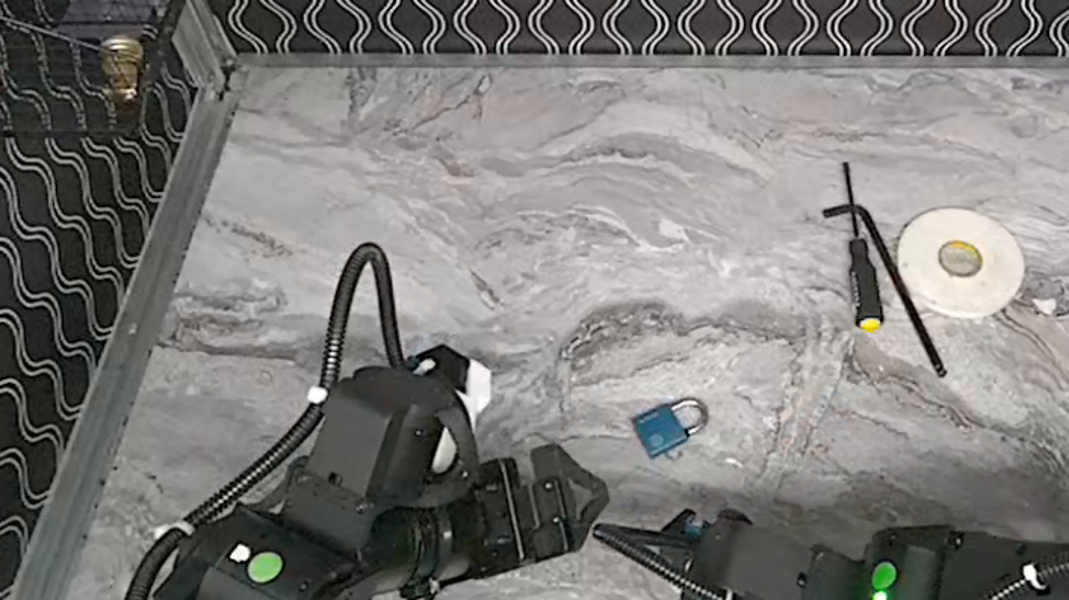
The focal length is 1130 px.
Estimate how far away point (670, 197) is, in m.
1.115
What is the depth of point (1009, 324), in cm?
102.6
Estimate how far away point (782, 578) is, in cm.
62.9
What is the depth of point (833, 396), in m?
0.977
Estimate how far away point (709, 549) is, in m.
0.662
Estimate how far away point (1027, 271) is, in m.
1.053
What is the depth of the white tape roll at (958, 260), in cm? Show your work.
Endpoints: (914, 215), (1003, 305)
True span ~ 11.8 cm
Span in the image = sqrt((1003 - 914)**2 + (305 - 215)**2) = 127 px
Distance from the camera = focal length * true span / span in the image = 1130 * 11.8 / 127 = 105.0 cm
